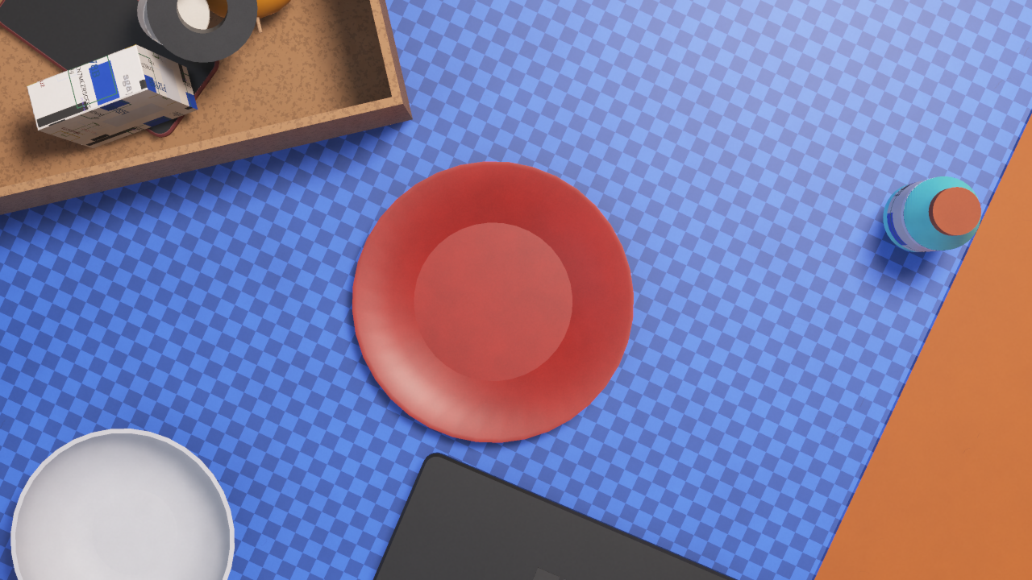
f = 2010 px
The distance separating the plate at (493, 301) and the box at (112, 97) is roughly 0.29 metres.
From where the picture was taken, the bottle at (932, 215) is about 1.25 metres away.
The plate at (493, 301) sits 1.37 metres from the camera.
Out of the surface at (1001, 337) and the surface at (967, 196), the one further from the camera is the surface at (1001, 337).
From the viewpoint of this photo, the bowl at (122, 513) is 1.37 metres away.
